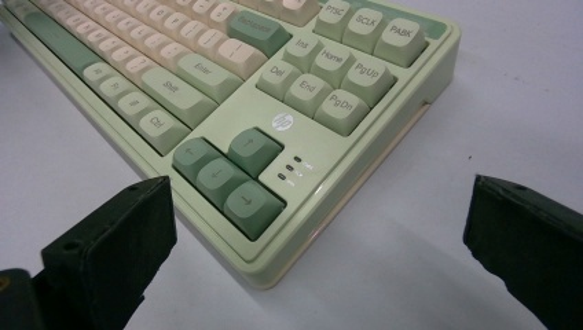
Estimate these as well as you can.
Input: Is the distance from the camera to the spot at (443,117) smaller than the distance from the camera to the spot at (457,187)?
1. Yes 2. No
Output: 2
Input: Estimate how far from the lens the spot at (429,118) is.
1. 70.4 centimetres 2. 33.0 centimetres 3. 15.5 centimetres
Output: 3
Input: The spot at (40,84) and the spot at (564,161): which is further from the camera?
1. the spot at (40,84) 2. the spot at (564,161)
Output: 1
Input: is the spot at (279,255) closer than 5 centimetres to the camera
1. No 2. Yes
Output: 1
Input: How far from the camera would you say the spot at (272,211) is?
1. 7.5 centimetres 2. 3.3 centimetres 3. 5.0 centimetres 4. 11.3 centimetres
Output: 4
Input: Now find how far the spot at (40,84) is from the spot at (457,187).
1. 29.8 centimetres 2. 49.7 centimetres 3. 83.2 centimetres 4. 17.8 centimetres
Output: 1
